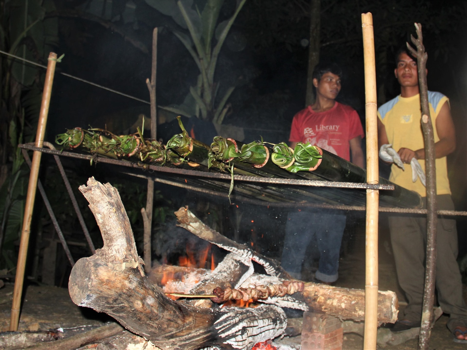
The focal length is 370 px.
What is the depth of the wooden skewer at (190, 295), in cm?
238.7
